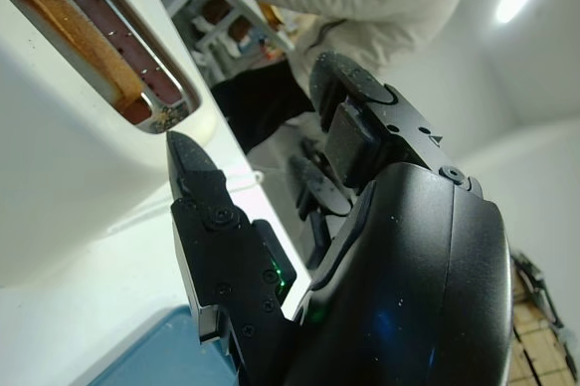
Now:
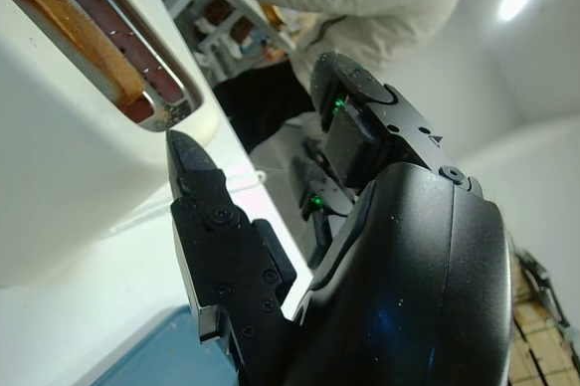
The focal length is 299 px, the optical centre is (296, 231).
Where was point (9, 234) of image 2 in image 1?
[5, 234]
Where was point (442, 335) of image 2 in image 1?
on the gripper
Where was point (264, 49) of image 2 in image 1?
[262, 48]
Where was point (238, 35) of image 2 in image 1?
[236, 34]
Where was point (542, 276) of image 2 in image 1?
[537, 277]
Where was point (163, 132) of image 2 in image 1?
[163, 134]
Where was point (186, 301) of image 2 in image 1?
[185, 301]
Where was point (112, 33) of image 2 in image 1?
[111, 34]
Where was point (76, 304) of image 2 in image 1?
[72, 305]
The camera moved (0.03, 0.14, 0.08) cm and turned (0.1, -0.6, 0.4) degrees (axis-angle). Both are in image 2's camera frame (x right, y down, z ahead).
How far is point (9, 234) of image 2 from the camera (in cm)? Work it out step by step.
In image 1: (5, 234)
Lens distortion: small
Without the rotation = (5, 234) rotated by (-0.1, 0.6, -0.4) degrees = (11, 236)
Parallax in x = 11 - 9 = 2 px, too small to triangulate
Estimated depth ≈ 15.4 cm
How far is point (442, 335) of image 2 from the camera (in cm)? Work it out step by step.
In image 1: it moves with the camera, so can't triangulate
Estimated depth ≈ 5.4 cm
